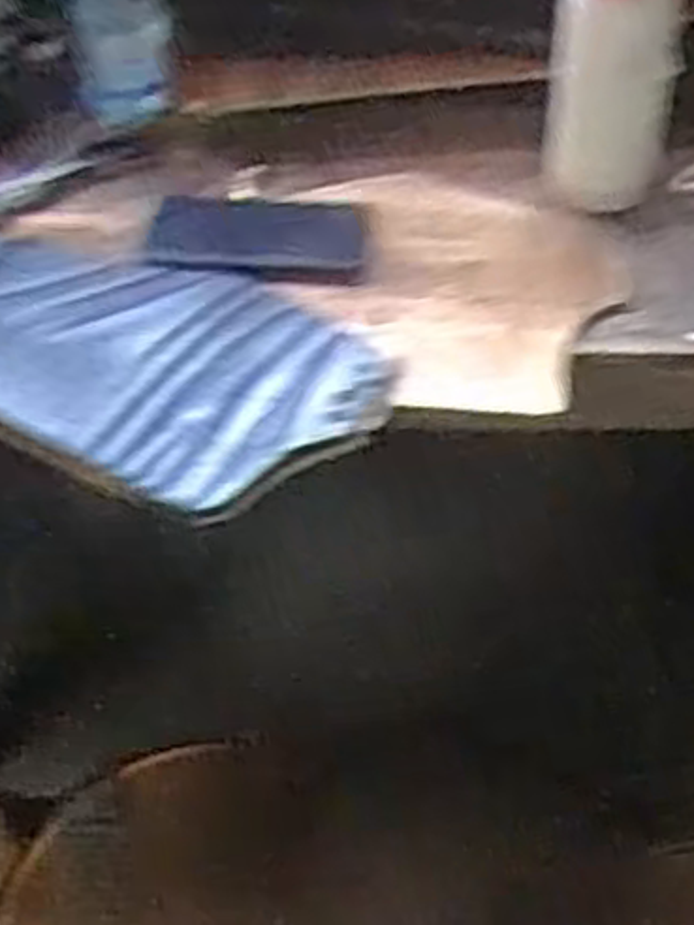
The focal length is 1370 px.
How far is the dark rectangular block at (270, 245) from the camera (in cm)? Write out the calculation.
Edge pixels: (146, 235), (369, 246)
Physical size ~ 16.3 cm
Size in the image = sqrt((369 - 146)**2 + (246 - 235)**2) = 223 px
Depth = focal length * physical size / size in the image = 1370 * 16.3 / 223 = 100.1 cm
